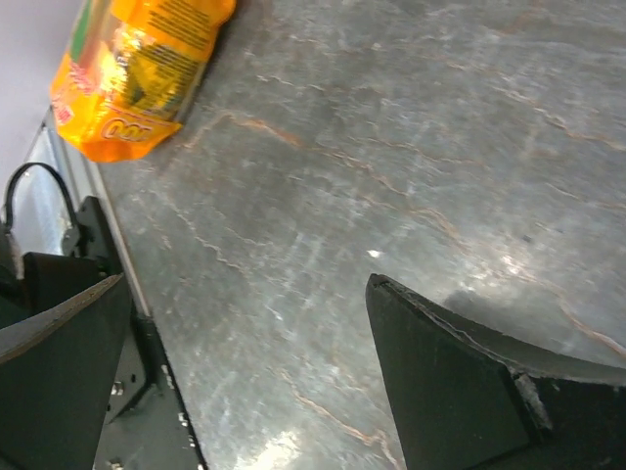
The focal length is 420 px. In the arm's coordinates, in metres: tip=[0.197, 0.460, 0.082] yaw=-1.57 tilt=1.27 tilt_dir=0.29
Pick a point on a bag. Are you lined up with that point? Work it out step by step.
Bag: at (136, 56)
Where the gripper would land if it went straight down: (351, 301)
Offset right in the picture ~ -0.112 m
Offset up in the picture ~ 0.162 m
Picture right, in the arm's axes = (cos(yaw), sin(yaw)) = (cos(-1.57), sin(-1.57)) = (0.001, -1.000)
Picture up, in the arm's axes = (-sin(yaw), cos(yaw)) = (1.000, 0.001)
Move = offset right * picture right + offset up * picture up = -0.112 * (0.001, -1.000) + 0.162 * (1.000, 0.001) = (0.162, 0.112) m
New position = tip + move = (0.197, 0.460) + (0.162, 0.112) = (0.359, 0.572) m
Distance to move = sqrt(0.162**2 + 0.112**2) = 0.197 m
Lined up (within 0.02 m)? 0.197 >= 0.02, so no
